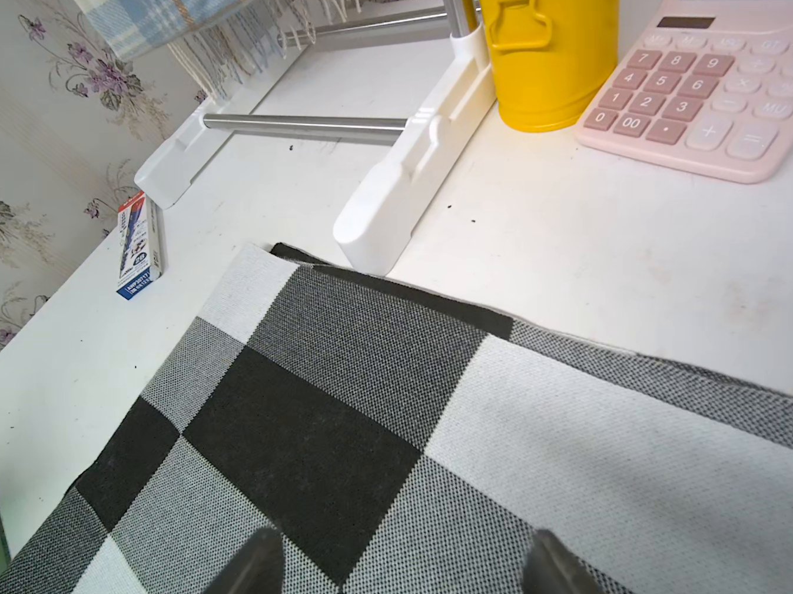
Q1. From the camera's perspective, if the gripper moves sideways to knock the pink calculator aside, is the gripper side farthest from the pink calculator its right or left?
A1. left

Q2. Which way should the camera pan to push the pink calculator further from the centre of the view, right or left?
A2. left

